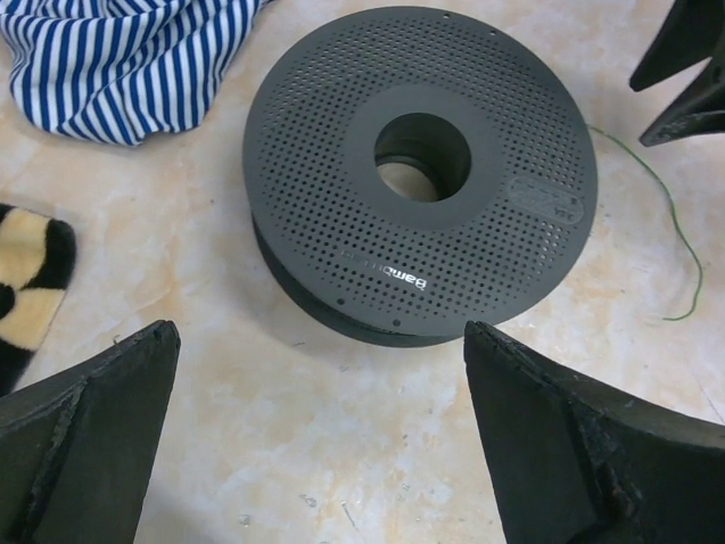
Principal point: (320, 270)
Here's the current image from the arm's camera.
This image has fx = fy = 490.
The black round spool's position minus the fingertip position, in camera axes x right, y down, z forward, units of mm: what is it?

50, -126, 133

